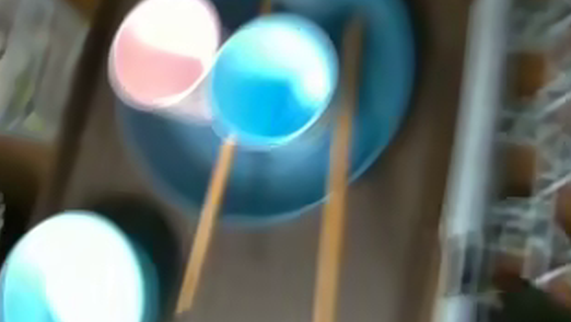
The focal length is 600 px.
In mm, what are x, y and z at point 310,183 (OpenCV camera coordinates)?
(15, 14, 405)

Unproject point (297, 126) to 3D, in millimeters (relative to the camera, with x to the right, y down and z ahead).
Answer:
(7, -23, 393)

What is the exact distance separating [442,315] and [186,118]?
24.1 cm

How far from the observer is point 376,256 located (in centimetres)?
40.3

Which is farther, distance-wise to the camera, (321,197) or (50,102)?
(50,102)

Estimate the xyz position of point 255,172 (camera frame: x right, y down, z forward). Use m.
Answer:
(-0.023, 0.007, 0.433)

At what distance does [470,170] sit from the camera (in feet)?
0.987

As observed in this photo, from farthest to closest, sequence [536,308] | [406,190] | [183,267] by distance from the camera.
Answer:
[183,267] > [406,190] > [536,308]

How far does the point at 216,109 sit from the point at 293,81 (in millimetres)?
62

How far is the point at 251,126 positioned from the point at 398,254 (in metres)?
0.126

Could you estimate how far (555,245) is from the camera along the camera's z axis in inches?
14.37

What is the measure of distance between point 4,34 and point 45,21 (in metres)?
0.142

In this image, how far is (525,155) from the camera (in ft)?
1.259

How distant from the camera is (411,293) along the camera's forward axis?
38.8 cm

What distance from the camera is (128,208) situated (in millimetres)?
460

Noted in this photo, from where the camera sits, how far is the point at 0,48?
19.10 inches

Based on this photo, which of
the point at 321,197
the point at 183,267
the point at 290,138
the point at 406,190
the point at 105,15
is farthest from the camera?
the point at 105,15

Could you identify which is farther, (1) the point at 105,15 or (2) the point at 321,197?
(1) the point at 105,15

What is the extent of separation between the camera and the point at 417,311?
38.4 cm

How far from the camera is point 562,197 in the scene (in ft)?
1.206

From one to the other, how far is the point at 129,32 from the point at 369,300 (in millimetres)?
235

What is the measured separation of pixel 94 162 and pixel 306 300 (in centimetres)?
20.3

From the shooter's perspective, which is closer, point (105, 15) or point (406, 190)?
point (406, 190)
